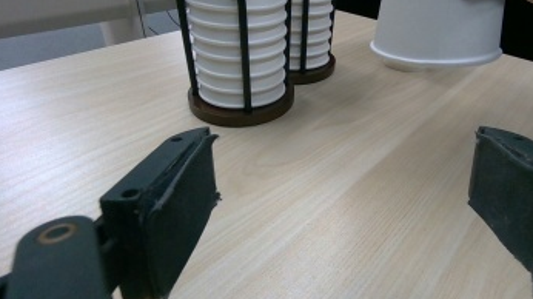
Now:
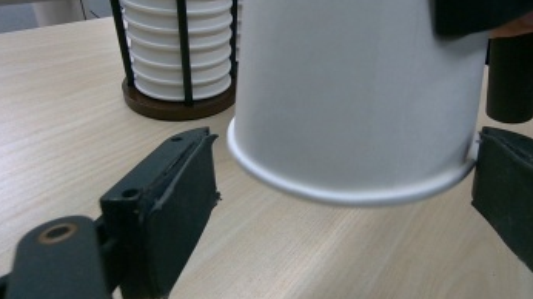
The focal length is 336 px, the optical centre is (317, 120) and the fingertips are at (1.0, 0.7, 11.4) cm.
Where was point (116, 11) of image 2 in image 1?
[184, 28]
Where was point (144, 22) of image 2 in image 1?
[208, 36]
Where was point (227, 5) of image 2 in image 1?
[282, 17]
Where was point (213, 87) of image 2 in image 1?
[270, 94]
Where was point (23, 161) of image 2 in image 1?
[110, 163]
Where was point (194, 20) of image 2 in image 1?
[253, 33]
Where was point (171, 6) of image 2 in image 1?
[233, 21]
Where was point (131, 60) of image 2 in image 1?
[196, 72]
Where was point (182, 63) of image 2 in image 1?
[242, 73]
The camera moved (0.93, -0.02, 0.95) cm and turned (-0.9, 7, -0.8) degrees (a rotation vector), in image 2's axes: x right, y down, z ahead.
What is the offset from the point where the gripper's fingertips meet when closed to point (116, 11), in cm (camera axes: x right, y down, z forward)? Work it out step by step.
Same point in image 1: (184, 28)
Lens distortion: small
Without the rotation = (184, 28) rotated by (0.9, -7, 0.8) degrees = (135, 14)
Parallax in x = 135 - 116 = 19 px
Pixels from centre = 135 - 317 = -182 px
Depth = (focal length × move right - pixels from centre × move ahead) / parallax = (336 × 0.93 - (-182) × 0.95) / 19 = (312.48 - (-172.9)) / 19 = 485.38 / 19 = 25.5 cm
Right of the camera = (x - centre x) × depth / focal length = (116 - 317) × 25.5 / 336 = -15.3 cm
Down from the camera = (y - centre y) × depth / focal length = (11 - 120) × 25.5 / 336 = -8.3 cm
From the fingertips = (right, down, depth) - fingertips = (-15.3, -8.3, 25.5) - (1.0, 0.7, 11.4) = (-16.3, -9.0, 14.1) cm
Between the fingers? no
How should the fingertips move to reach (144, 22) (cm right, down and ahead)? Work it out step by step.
Same point in image 1: (208, 36)
Lens distortion: small, but there's too little parallax to triangulate reliably
Estimated depth ≈ 24.2 cm
Right of the camera = (x - centre x) × depth / focal length = (144 - 317) × 24.2 / 336 = -12.5 cm
Down from the camera = (y - centre y) × depth / focal length = (22 - 120) × 24.2 / 336 = -7.1 cm
From the fingertips = (right, down, depth) - fingertips = (-12.5, -7.1, 24.2) - (1.0, 0.7, 11.4) = (-13.5, -7.8, 12.8) cm
Between the fingers? no
